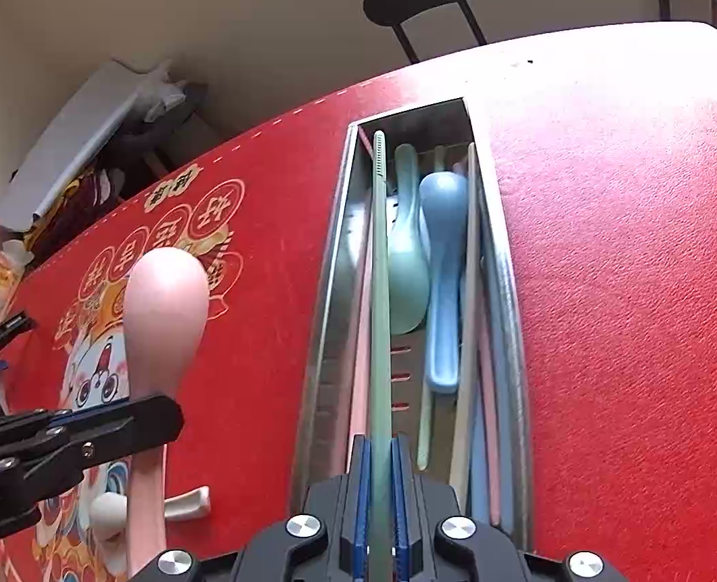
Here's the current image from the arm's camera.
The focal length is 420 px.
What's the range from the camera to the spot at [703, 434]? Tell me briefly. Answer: The distance from the camera to the spot at [703, 434] is 12.9 centimetres.
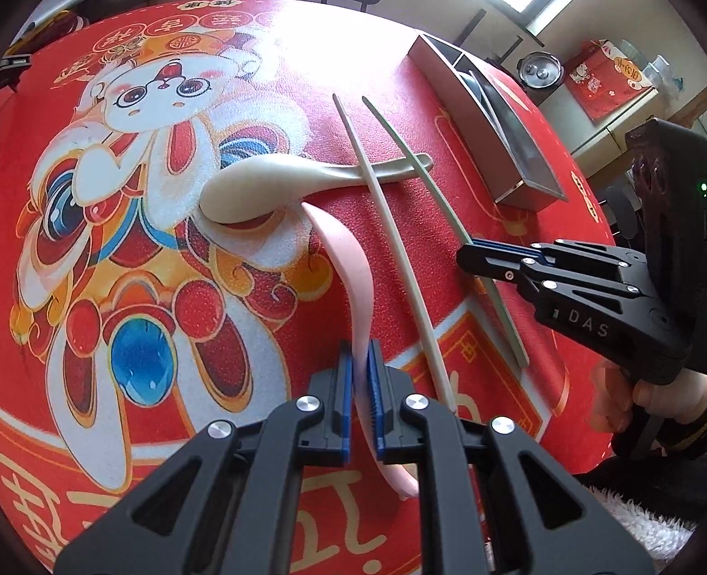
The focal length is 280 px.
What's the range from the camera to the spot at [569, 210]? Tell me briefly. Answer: The distance from the camera to the spot at [569, 210] is 31.0 centimetres.
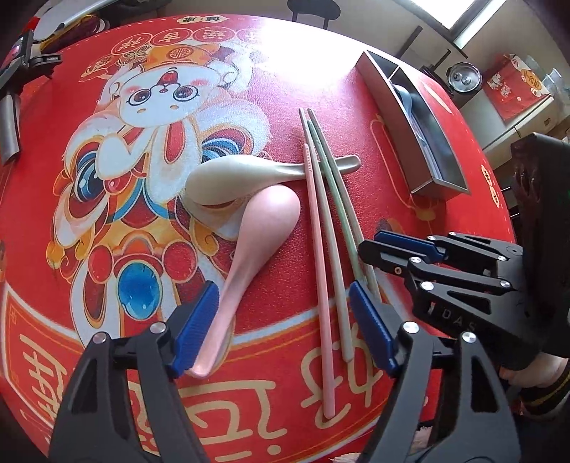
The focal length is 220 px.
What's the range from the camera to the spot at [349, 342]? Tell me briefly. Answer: The distance from the camera to the spot at [349, 342] is 14.2 centimetres.
